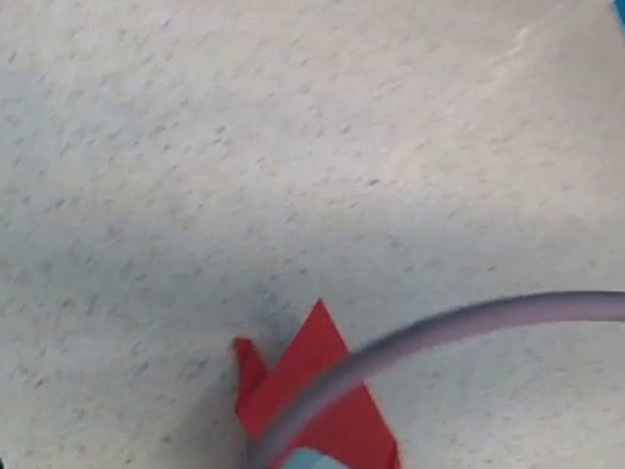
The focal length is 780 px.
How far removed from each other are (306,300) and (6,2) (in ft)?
0.750

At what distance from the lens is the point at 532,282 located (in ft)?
1.785

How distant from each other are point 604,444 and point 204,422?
0.284 meters

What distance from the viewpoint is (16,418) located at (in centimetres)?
33.3

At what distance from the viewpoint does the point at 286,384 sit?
0.391 metres

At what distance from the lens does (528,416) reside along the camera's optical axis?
1.599 feet

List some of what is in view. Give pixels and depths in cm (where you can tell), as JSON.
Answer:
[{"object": "purple cable", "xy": [592, 308]}, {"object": "plane", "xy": [356, 430], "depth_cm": 40.6}]

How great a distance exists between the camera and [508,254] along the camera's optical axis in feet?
1.783

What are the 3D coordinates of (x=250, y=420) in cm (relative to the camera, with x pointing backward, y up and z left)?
(-38.3, -9.0, 3.0)

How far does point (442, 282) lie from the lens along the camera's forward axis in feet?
1.633

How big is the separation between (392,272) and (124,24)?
0.217 m

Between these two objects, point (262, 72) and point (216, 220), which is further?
point (262, 72)

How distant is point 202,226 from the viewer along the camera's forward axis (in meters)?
0.422

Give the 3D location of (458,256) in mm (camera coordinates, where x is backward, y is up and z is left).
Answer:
(-515, -14, -97)

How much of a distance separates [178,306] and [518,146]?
327mm

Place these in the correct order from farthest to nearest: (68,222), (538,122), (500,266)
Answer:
(538,122), (500,266), (68,222)

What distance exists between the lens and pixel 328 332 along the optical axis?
0.416m

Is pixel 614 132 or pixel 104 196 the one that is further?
pixel 614 132
